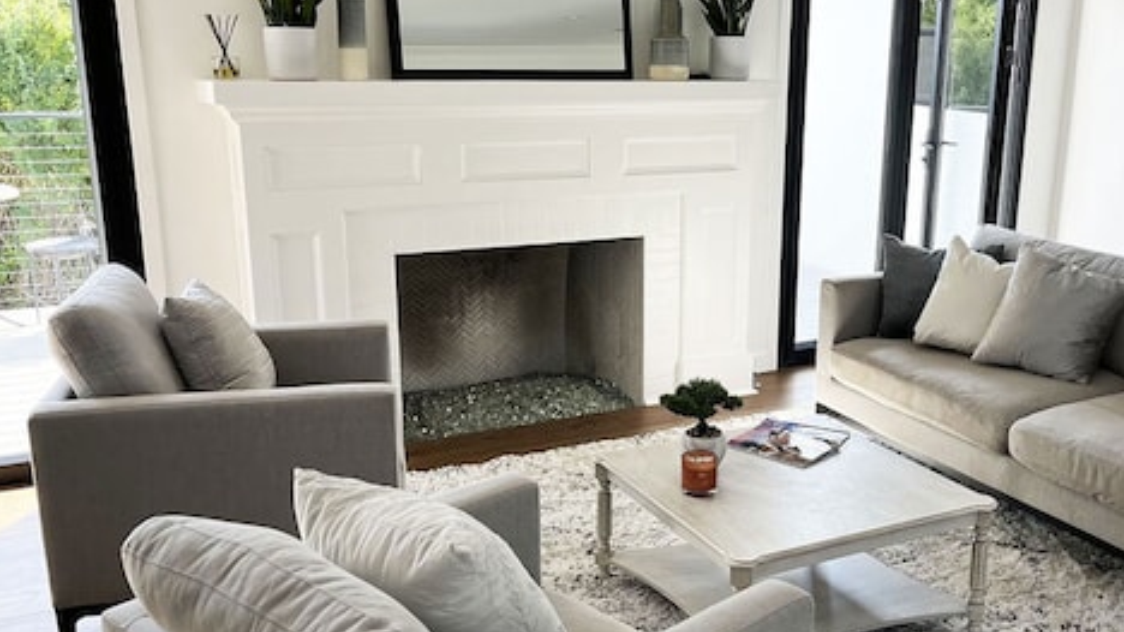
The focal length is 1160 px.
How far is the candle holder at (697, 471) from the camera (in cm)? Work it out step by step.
Endpoints: (699, 450), (699, 497)
Actual size ~ 12.1 cm
Size in pixels = 497 - 450 = 47 px
Depth = focal length * actual size / size in pixels = 1160 * 12.1 / 47 = 298.6 cm
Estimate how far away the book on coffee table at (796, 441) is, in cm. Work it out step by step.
Endpoints: (735, 434), (841, 449)
Actual size ~ 30.9 cm
Size in pixels = sqrt((841 - 735)**2 + (449 - 434)**2) = 107 px
Depth = focal length * actual size / size in pixels = 1160 * 30.9 / 107 = 335.0 cm
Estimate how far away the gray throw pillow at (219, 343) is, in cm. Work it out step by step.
Endpoints: (167, 346), (267, 347)
Actual size ~ 25.2 cm
Size in pixels = sqrt((267 - 167)**2 + (347 - 346)**2) = 100 px
Depth = focal length * actual size / size in pixels = 1160 * 25.2 / 100 = 292.3 cm
